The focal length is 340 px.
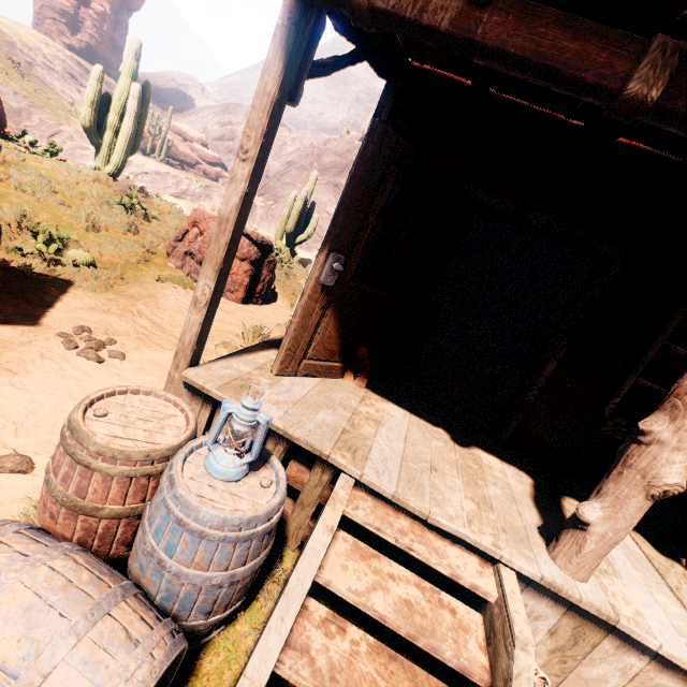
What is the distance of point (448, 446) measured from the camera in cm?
325

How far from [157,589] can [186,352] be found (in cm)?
152

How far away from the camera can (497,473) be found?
124 inches

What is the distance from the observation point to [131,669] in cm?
125

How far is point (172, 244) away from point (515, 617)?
26.4 feet

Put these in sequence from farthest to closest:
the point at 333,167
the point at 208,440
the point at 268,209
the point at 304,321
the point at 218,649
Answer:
the point at 333,167
the point at 268,209
the point at 304,321
the point at 218,649
the point at 208,440

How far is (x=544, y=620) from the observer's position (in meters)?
2.27

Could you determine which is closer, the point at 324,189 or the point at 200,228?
the point at 200,228

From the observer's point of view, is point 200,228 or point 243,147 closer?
point 243,147

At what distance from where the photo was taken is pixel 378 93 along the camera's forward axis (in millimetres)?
70938

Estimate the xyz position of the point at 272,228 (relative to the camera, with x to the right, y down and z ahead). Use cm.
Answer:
(-668, -1080, 3216)

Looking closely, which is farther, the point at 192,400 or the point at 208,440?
the point at 192,400

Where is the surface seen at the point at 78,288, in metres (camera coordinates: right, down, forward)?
(-3.87, -0.81, 5.02)

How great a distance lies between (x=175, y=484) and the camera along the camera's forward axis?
5.32 ft

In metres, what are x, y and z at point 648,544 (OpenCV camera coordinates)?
(2.80, 1.84, 3.14)

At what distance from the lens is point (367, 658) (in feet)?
5.87

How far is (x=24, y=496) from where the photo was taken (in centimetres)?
216

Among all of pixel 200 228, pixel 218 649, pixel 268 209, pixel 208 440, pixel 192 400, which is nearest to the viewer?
pixel 208 440

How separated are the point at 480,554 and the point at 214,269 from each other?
267 centimetres

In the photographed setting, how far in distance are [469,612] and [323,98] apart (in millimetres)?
89744

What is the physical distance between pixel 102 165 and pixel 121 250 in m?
6.66

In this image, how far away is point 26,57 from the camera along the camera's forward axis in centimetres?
3222

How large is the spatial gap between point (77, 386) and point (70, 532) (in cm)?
192
